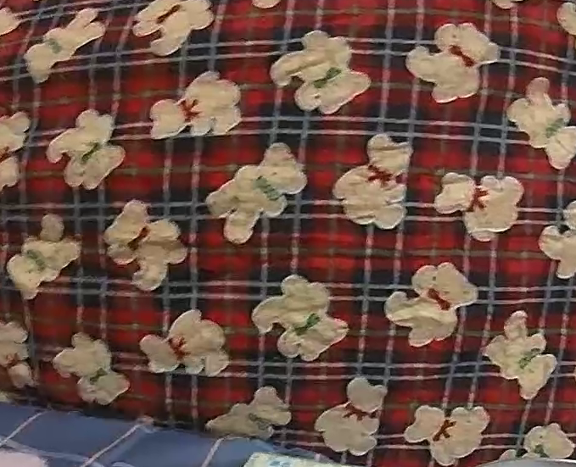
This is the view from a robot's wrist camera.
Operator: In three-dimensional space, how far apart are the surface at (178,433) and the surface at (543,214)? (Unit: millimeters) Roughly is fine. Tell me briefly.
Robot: About 382 mm, straight-line.
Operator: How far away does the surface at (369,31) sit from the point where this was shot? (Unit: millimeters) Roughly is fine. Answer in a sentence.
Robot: The surface at (369,31) sits about 418 mm away.
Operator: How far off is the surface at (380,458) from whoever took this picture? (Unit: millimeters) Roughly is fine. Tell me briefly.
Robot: Looks like 440 mm.
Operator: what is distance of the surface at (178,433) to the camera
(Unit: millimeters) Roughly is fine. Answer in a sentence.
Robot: The surface at (178,433) sits about 442 mm away.
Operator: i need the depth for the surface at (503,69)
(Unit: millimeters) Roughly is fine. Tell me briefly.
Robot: Depth: 410 mm.
